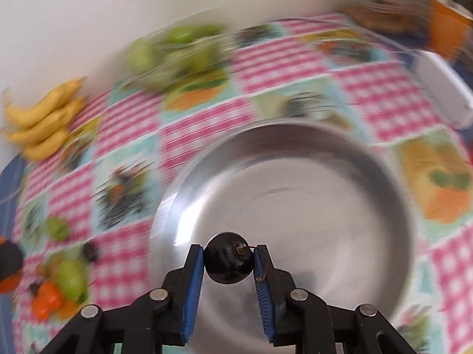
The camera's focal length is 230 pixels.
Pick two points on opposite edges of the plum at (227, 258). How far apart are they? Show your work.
Real span ≈ 2.8 cm
Edge pixels: (217, 234), (238, 282)
Apparent span = sqrt((238 - 217)^2 + (282 - 234)^2) = 52 px
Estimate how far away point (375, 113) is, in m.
0.223
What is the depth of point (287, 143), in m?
0.225
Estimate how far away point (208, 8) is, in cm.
33.0
